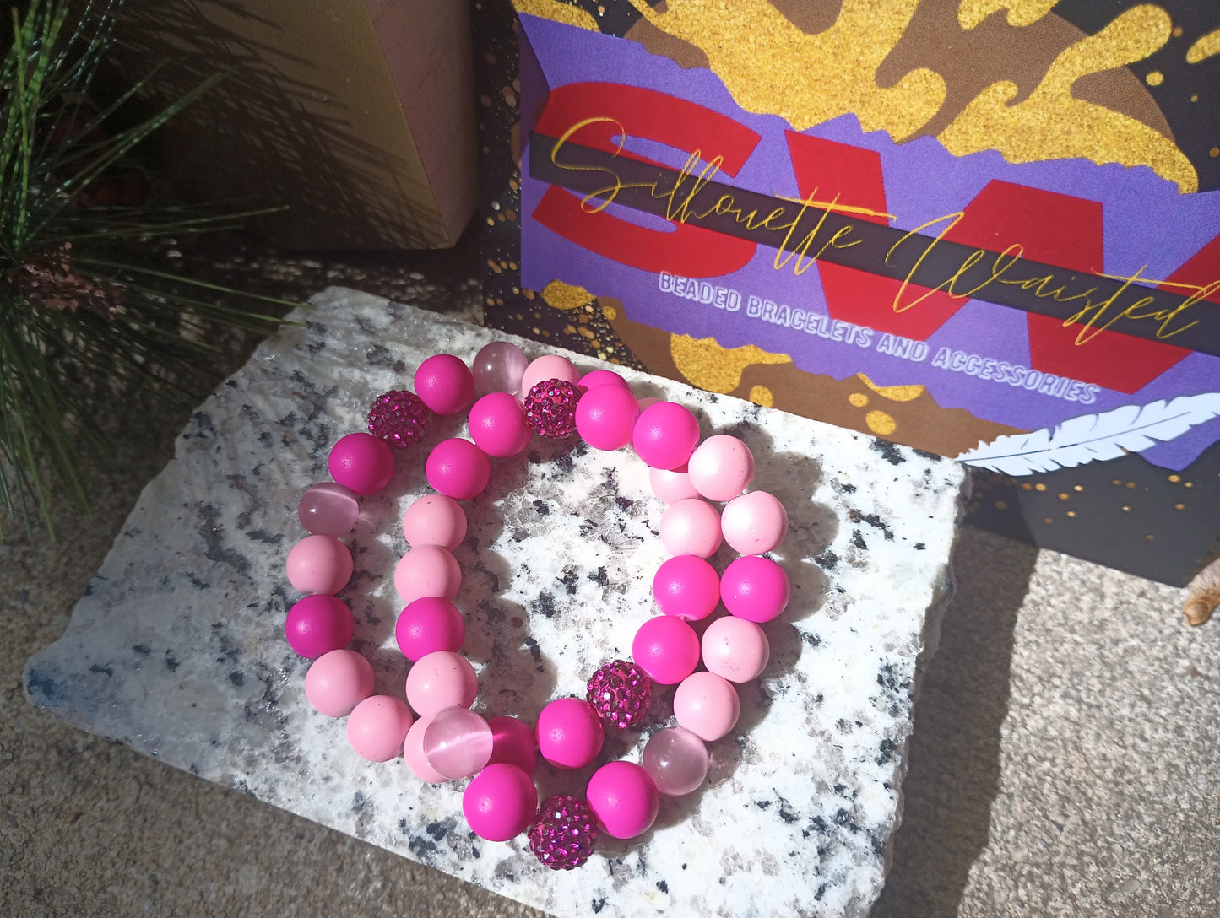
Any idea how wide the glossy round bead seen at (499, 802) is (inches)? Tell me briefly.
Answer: Probably around 0.4 inches.
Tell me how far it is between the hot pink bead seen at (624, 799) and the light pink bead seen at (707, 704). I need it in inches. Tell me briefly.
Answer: About 0.7 inches, straight-line.
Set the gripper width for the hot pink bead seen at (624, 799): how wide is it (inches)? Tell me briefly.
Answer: Best guess: 0.4 inches.
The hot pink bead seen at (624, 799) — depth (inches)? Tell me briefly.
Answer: Somewhere near 7.3 inches.
